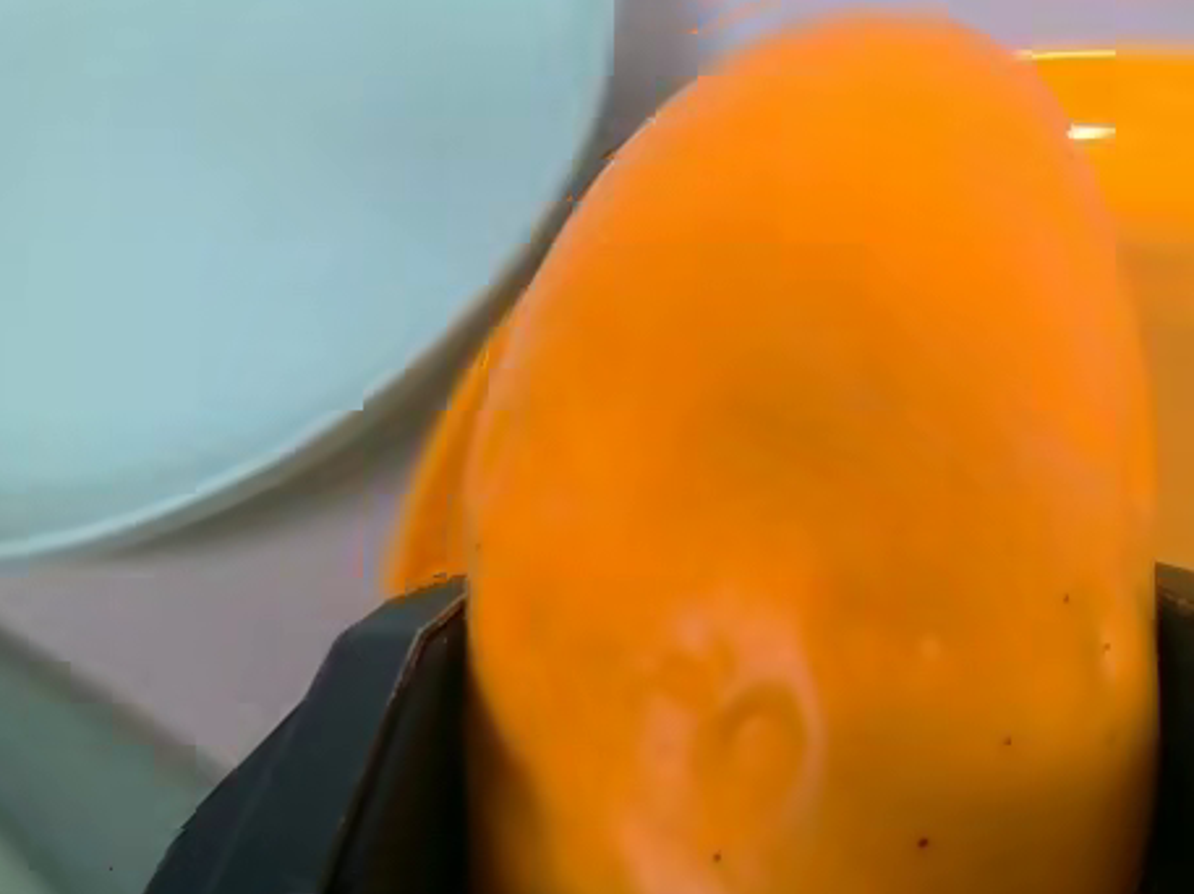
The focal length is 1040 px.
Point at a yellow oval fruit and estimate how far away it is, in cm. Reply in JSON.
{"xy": [811, 482], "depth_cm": 6.8}
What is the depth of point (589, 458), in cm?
7.3
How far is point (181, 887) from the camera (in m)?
0.060
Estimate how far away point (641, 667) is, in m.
0.068
